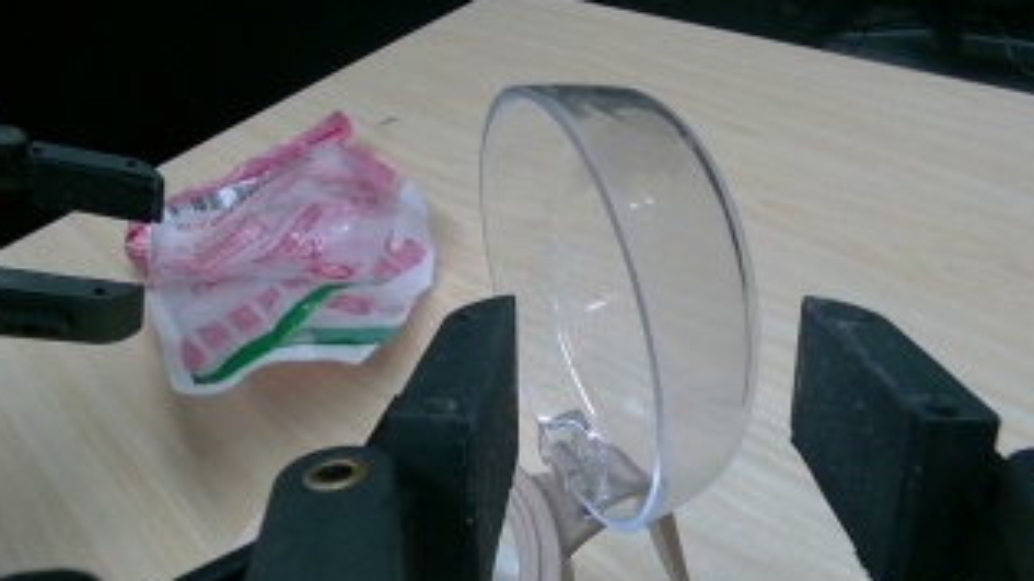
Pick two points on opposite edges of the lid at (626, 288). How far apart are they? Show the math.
Real size: about 6.5 cm
Endpoints: (570, 88), (685, 499)
Size in pixels = sqrt((685 - 570)^2 + (499 - 88)^2) = 427 px
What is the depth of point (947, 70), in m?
1.597
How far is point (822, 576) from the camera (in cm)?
23.3
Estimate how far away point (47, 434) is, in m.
0.325
